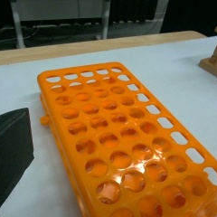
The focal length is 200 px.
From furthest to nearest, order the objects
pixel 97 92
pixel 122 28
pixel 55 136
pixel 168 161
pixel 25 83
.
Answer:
pixel 122 28 → pixel 25 83 → pixel 97 92 → pixel 55 136 → pixel 168 161

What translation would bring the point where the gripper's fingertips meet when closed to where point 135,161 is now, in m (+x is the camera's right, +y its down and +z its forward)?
(0.013, 0.038, 0.054)

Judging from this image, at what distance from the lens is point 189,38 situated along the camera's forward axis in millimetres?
601

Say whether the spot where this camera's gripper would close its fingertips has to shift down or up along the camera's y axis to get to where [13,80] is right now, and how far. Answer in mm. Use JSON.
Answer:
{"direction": "up", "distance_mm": 53}

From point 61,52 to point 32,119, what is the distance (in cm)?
23.4

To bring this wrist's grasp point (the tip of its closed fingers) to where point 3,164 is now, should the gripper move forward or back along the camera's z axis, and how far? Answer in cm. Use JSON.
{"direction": "back", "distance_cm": 4.6}

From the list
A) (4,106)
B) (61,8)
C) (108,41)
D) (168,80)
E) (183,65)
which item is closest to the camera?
(4,106)

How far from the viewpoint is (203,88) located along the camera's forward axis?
36.1 centimetres

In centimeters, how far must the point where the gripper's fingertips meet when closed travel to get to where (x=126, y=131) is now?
8.6

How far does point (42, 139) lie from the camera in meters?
0.234

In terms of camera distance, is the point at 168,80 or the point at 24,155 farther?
the point at 168,80

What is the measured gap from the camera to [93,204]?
13.7cm

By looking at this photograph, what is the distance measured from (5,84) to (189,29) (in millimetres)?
1350

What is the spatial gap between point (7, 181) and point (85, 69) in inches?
8.54

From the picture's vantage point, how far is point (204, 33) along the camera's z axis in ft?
4.065

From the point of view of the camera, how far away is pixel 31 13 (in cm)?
151.5

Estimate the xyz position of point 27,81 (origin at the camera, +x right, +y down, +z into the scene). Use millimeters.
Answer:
(-130, -43, 315)

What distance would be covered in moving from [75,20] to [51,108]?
216.6 cm

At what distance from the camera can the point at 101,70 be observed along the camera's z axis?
326 mm

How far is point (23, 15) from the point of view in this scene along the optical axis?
149.7cm

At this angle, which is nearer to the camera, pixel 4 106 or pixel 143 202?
pixel 143 202

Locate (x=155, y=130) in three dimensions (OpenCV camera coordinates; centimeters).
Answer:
(4.7, 2.3, 20.0)

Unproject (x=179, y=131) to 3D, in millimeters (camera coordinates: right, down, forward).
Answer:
(73, 24, 202)

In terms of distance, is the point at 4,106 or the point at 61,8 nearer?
the point at 4,106

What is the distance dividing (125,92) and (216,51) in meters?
0.273

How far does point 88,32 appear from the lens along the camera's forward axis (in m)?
2.086

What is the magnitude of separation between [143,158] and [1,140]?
0.424 feet
